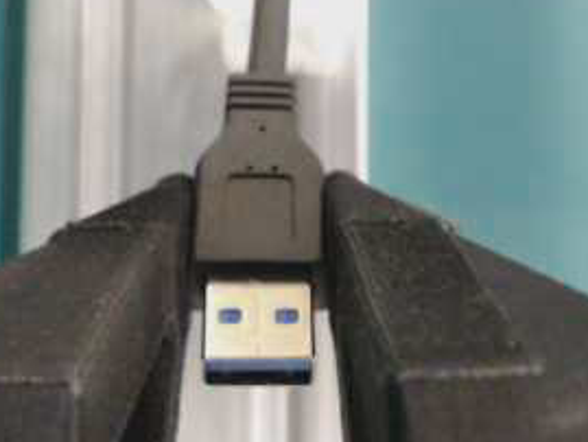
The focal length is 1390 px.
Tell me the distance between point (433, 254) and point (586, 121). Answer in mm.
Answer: 162 mm.
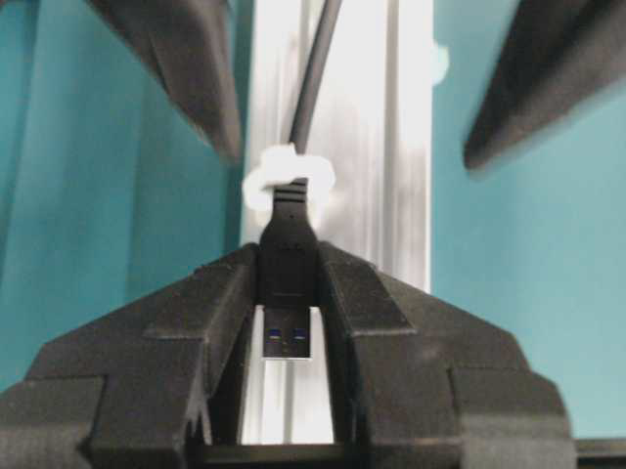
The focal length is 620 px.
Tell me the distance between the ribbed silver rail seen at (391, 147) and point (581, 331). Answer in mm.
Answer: 90 mm.
